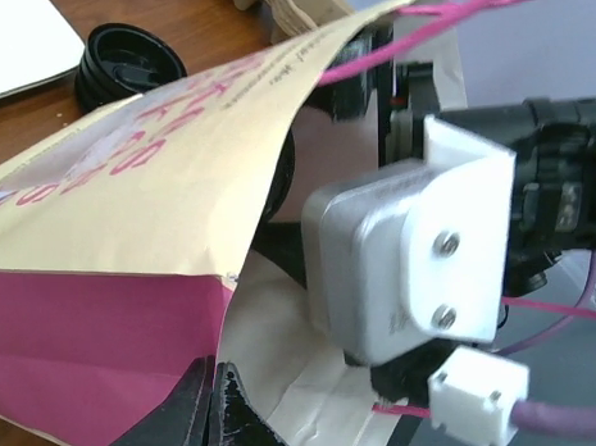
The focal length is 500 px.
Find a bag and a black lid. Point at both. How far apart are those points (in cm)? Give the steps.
Bag: pixel (62, 287), depth ≈ 15.5 cm
Black lid: pixel (124, 63), depth ≈ 44.5 cm
Gap in the image plane ≈ 20.6 cm
Depth gap = 44.5 - 15.5 = 29.0 cm
Straight-line distance = √(gap in the image plane² + depth gap²) = √(20.6² + 29.0²) = 35.6 cm
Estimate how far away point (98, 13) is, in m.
0.517
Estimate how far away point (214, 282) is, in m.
0.113
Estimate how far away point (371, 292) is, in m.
0.113
